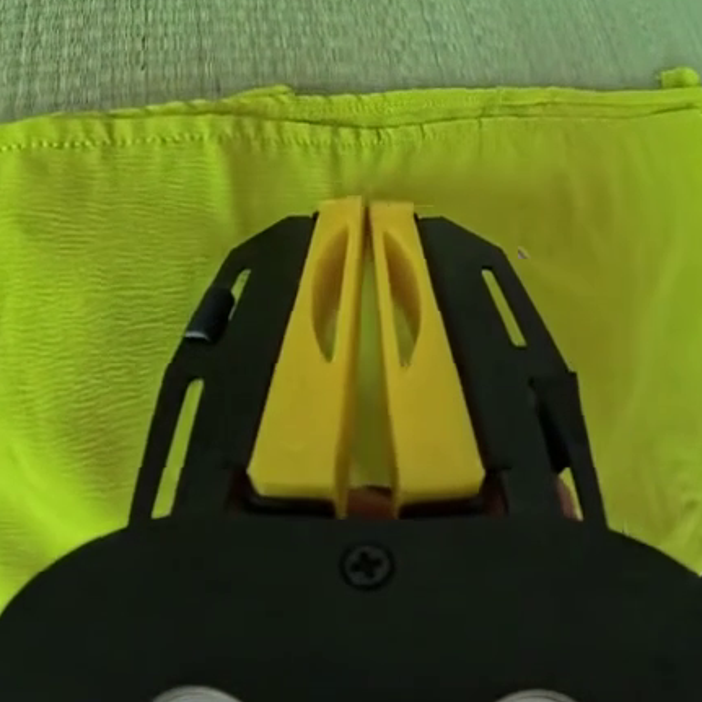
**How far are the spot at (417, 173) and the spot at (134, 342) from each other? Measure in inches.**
About 7.1in.

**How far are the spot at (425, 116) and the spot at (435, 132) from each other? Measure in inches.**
About 0.5in.

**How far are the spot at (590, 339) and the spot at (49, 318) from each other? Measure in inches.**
About 12.7in.

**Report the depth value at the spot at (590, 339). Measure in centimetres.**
About 30.2cm.

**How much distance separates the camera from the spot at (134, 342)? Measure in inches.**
About 7.0in.

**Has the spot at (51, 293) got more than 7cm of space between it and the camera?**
Yes.

